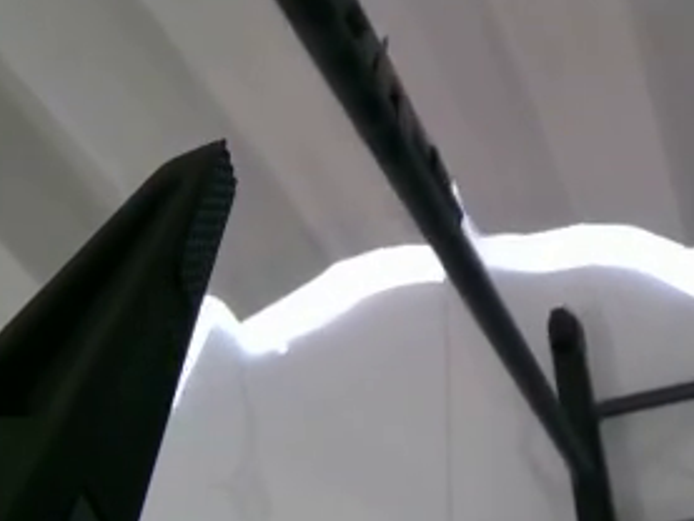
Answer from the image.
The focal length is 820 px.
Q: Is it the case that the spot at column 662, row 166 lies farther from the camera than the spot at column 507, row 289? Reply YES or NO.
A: NO
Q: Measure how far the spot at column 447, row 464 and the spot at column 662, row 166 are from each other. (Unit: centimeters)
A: 40.0 cm
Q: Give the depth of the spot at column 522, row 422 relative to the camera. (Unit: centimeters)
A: 89.5 cm
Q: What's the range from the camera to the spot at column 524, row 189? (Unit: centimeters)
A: 93.2 cm
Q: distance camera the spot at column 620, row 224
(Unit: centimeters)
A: 91.7 cm
